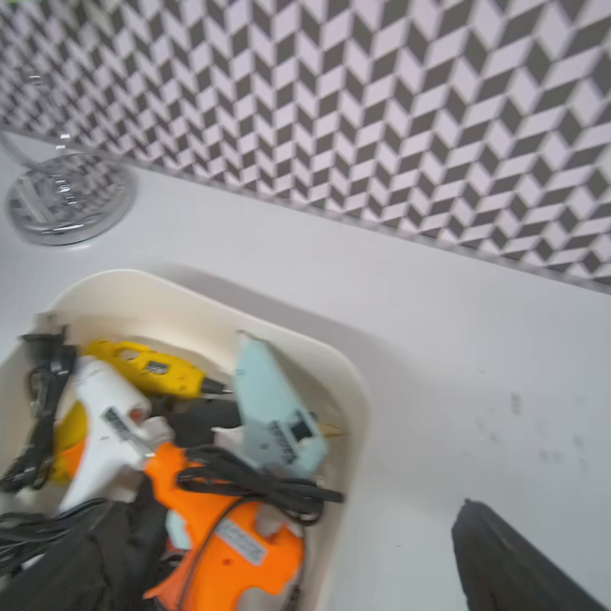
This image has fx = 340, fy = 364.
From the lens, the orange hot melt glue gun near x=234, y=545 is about 183 millimeters away.
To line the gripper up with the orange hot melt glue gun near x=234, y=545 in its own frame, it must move 98 millimeters down.
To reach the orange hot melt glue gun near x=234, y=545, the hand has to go left.
